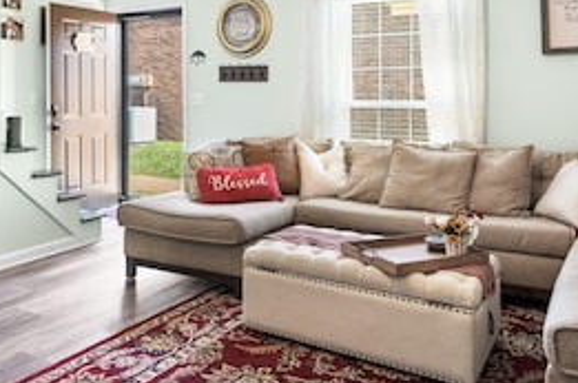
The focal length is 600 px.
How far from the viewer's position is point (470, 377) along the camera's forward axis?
8.84ft

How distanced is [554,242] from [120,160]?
4315mm

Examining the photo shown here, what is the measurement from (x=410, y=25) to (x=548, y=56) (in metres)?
0.98

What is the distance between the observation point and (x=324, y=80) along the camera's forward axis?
5056 mm

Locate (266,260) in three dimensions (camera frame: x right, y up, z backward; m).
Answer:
(-0.13, -0.32, -3.08)

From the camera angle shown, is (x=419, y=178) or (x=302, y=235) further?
(x=419, y=178)

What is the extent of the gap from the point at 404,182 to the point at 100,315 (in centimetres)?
216

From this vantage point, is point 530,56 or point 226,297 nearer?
point 226,297

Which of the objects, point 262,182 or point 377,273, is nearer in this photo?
point 377,273

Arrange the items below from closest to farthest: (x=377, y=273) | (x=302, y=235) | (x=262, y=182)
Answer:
(x=377, y=273)
(x=302, y=235)
(x=262, y=182)

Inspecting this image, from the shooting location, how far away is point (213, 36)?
5.55 m

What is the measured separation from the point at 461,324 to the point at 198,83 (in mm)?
3744

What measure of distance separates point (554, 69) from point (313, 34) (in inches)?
70.1

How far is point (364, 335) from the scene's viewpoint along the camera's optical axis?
287cm

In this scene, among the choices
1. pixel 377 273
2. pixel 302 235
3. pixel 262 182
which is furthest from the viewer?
pixel 262 182

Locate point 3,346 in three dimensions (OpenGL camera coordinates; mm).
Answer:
(-1401, -750, -2869)

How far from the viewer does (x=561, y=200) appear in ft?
12.8

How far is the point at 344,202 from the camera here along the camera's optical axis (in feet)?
14.3

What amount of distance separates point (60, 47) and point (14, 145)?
1428 millimetres

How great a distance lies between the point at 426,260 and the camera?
285cm

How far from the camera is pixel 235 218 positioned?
3.65m

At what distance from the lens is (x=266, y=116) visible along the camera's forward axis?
544cm

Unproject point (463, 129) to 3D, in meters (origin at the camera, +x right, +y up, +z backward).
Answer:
(1.23, 0.48, -4.64)
